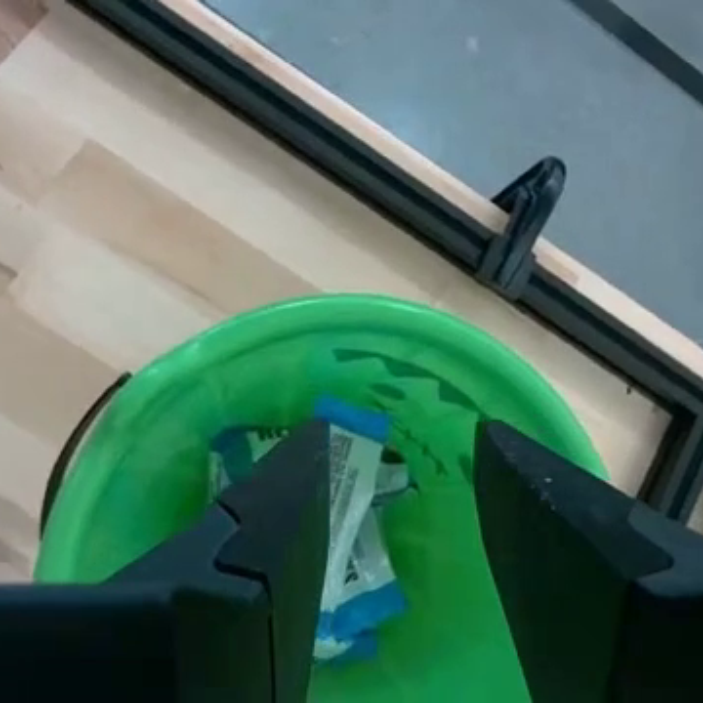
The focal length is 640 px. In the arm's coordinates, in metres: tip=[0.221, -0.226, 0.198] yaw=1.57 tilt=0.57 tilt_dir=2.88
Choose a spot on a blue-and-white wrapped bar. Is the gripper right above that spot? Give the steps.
Blue-and-white wrapped bar: at (352, 512)
Where the gripper would land: (310, 465)
Error right in the picture ≈ 0.011 m
Error up in the picture ≈ -0.019 m
Picture right, in the arm's axes = (cos(yaw), sin(yaw)) = (cos(1.57), sin(1.57)) = (0.001, 1.000)
Picture up, in the arm's axes = (-sin(yaw), cos(yaw)) = (-1.000, 0.001)
Move = error right × picture right + error up × picture up = 0.011 × (0.001, 1.000) + (-0.019) × (-1.000, 0.001) = (0.019, 0.011) m
Goal = tip + move = (0.221, -0.226) + (0.019, 0.011) = (0.240, -0.215) m
Distance to move = √(0.019² + 0.011²) = 0.022 m
Lined up (within 0.02 m)? 0.022 ≥ 0.02, so no
